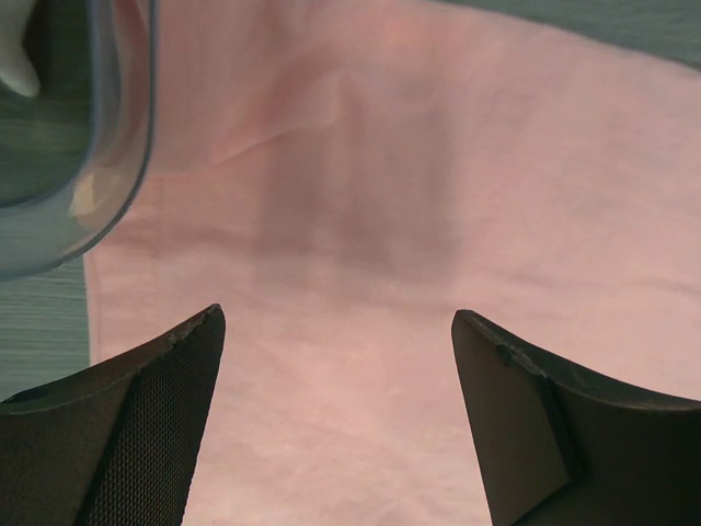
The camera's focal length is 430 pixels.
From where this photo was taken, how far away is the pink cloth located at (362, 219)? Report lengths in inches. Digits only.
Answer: 7.7
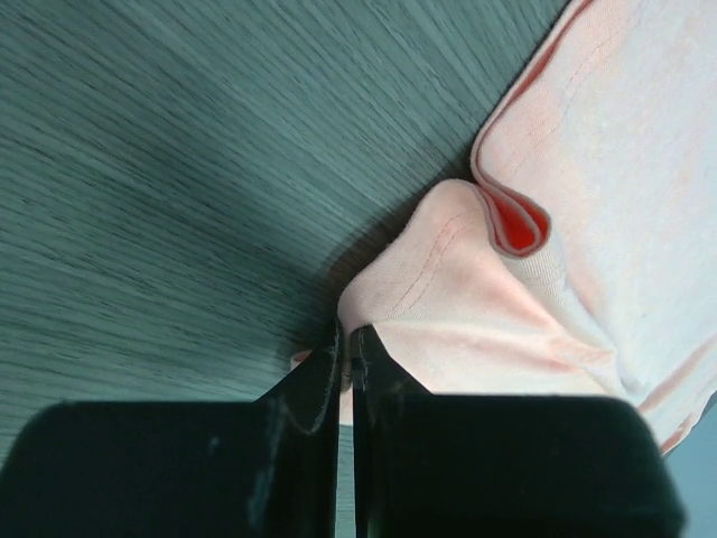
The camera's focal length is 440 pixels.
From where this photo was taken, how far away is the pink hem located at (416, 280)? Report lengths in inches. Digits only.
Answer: 6.1
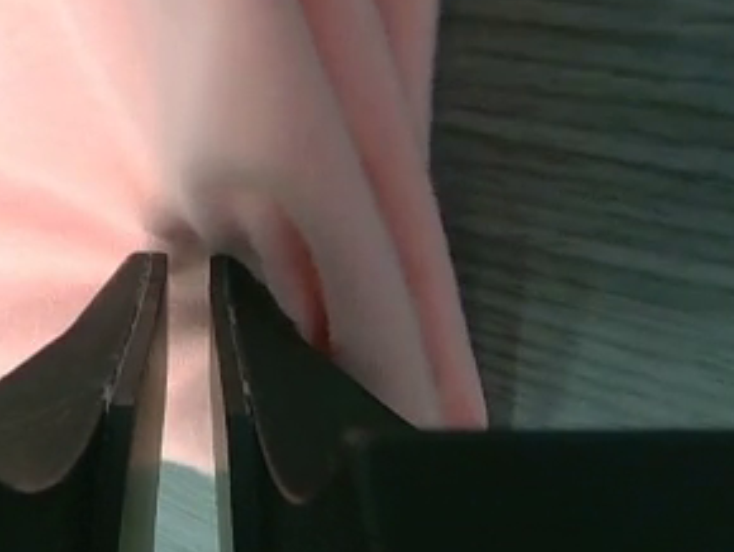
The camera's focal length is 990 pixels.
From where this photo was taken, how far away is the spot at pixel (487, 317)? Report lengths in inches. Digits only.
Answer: 5.5
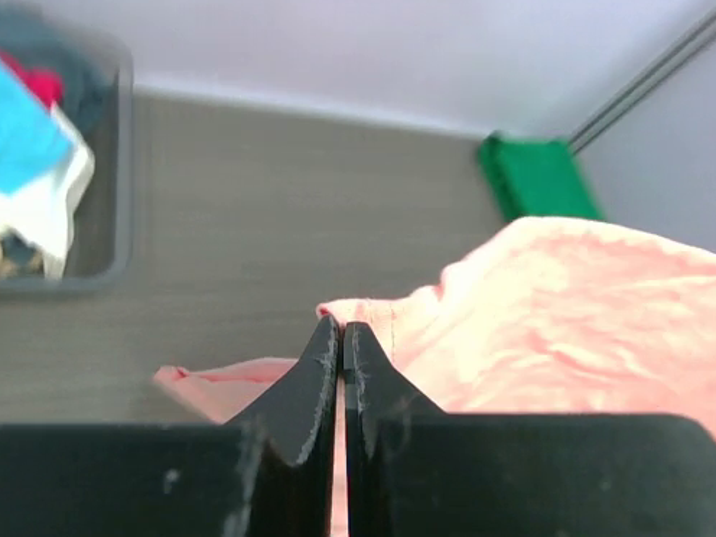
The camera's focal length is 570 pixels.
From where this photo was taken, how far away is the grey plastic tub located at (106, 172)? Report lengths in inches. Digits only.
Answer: 25.0
